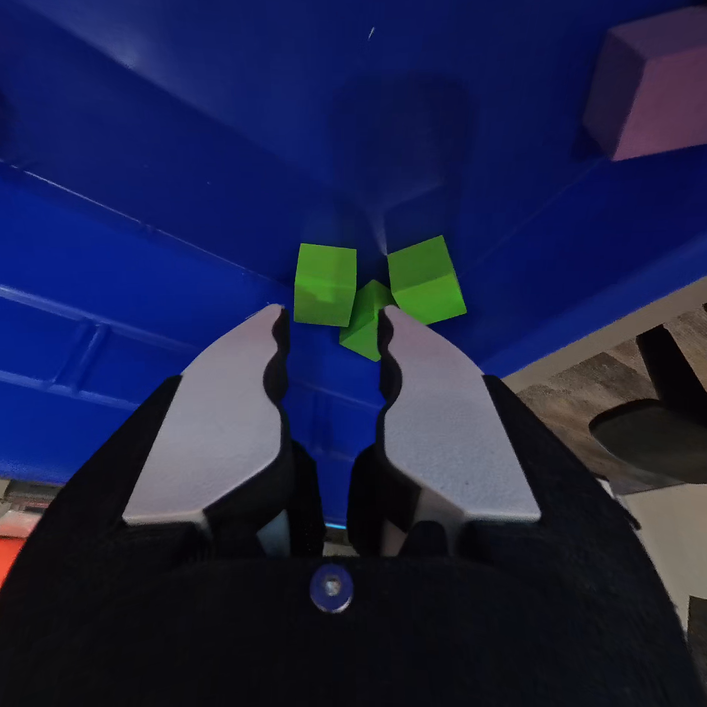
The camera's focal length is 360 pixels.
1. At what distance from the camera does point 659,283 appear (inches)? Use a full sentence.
The distance between the lens and point 659,283 is 4.5 inches.
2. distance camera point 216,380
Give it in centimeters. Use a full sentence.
Along the camera's viewing axis, point 216,380 is 9.0 centimeters out.
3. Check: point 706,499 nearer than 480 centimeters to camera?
Yes
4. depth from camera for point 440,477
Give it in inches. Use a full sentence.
In camera coordinates, point 440,477 has a depth of 2.8 inches.
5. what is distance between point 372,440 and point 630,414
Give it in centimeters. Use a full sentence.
The direct distance between point 372,440 and point 630,414 works out to 29.6 centimeters.
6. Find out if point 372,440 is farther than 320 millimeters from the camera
No
